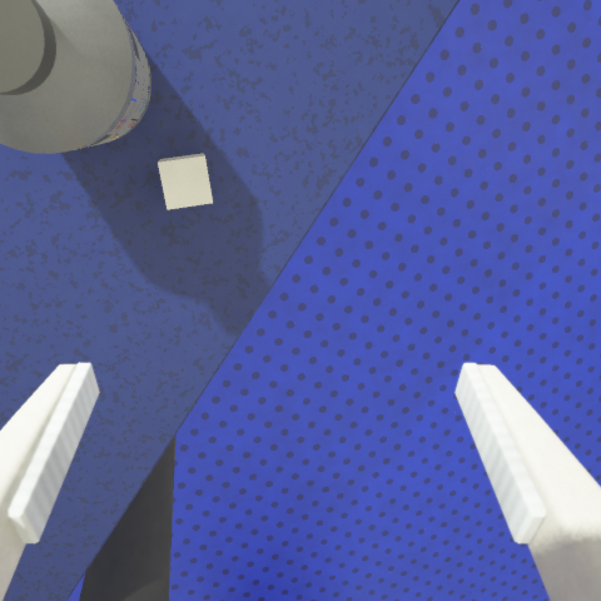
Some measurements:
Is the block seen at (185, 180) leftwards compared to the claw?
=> yep
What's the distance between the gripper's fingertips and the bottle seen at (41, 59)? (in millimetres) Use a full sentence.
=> The distance separating the bottle seen at (41, 59) from the fingertips is 112 millimetres.
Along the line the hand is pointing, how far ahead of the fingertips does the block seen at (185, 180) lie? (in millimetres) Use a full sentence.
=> The along-axis distance from the fingertips to the block seen at (185, 180) works out to 186 millimetres.
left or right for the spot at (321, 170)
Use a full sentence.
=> Aligning the TCP with the spot at (321, 170) requires a shift to the right.
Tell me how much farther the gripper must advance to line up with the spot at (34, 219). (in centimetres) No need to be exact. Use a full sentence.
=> The forward distance from the fingertips along the tool axis to the spot at (34, 219) is 19 centimetres.
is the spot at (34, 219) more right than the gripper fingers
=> nope
